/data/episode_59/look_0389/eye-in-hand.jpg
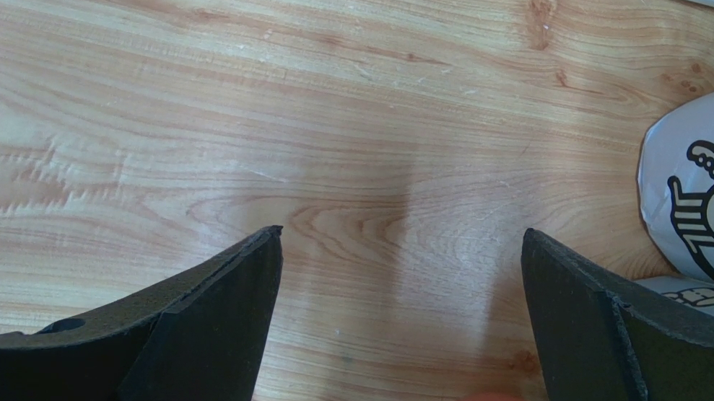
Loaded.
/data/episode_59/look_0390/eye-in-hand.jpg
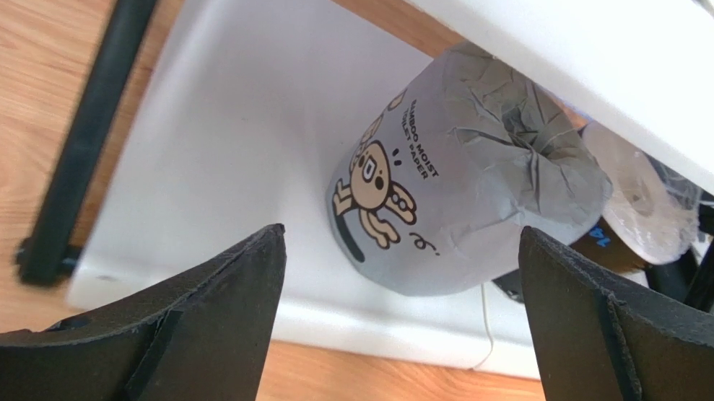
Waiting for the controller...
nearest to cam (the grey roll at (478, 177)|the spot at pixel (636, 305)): The spot at pixel (636, 305)
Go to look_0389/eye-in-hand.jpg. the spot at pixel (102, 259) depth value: 8 inches
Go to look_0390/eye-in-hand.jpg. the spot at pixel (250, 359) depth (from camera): 5 inches
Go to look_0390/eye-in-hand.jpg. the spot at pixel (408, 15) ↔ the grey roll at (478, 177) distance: 11 inches
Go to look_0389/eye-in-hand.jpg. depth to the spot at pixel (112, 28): 8 inches
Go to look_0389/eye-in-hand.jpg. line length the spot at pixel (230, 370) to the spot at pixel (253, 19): 6 inches
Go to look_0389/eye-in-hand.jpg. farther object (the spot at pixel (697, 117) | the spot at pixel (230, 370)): The spot at pixel (697, 117)
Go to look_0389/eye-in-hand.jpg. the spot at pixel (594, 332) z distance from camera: 4 inches
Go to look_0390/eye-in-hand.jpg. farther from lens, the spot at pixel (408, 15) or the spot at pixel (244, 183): The spot at pixel (408, 15)
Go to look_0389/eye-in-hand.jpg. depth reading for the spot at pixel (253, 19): 8 inches
